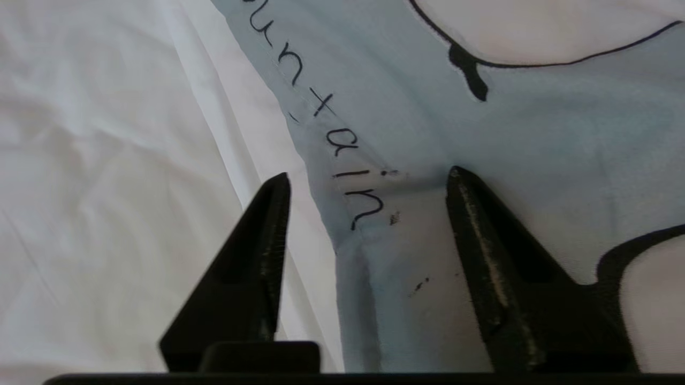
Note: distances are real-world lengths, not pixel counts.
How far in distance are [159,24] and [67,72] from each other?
0.090 metres

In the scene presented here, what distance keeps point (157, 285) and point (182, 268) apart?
21 mm

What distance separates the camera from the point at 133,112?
296 mm

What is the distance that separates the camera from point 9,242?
0.253 metres

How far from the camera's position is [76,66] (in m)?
0.299

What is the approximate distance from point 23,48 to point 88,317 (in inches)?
9.42

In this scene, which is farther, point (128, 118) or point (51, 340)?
point (128, 118)

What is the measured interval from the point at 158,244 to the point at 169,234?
11mm

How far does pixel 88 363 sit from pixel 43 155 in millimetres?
166

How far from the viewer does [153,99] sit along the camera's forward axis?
30.2 centimetres

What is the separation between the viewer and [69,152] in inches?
10.95

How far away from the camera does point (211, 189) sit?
28.7 cm

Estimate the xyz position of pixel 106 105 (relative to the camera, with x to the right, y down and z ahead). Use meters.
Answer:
(-0.205, -0.076, 0.294)

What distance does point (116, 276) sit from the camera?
25.8 centimetres

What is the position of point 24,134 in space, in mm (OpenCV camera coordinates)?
(-260, -48, 277)

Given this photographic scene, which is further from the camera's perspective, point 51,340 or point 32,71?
point 32,71

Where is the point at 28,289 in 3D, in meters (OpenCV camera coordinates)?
(-0.229, 0.069, 0.247)

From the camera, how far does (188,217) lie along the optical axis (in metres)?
0.278

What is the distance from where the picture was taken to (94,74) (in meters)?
0.300

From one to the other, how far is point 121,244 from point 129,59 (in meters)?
0.168
